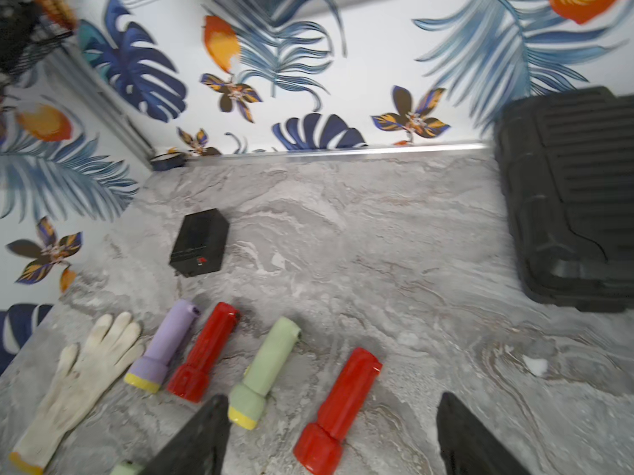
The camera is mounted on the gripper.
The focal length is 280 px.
**Question:** Please report the distance between the fingertips and the black box at 198,251. Measure in meters.
**Answer:** roughly 0.433 meters

**Question:** lateral/vertical alignment correction for the red flashlight at 317,450
Measure in meters.
**Answer:** 0.018 meters to the left / 0.199 meters down

**Question:** Say whether the black case at 630,223 is left of the gripper.
**Answer:** no

**Question:** fingertips to the black case at 630,223, forward component along the gripper's pointing direction only? Measure in meters.
**Answer:** roughly 0.193 meters

**Question:** In the approach direction, what's the distance between the fingertips and the red flashlight at 317,450? Measure in meters.
**Answer:** roughly 0.103 meters

